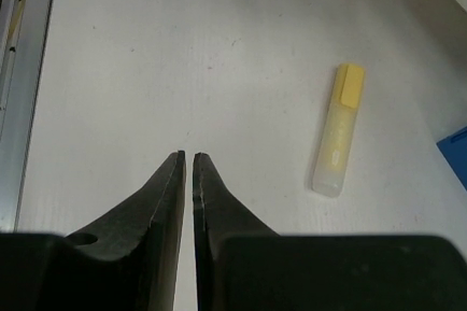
A gripper closing on the yellow marker located at (336,130) needs an opening of about 22 mm.
In this image, the depth of the yellow marker located at (336,130) is roughly 336 mm.
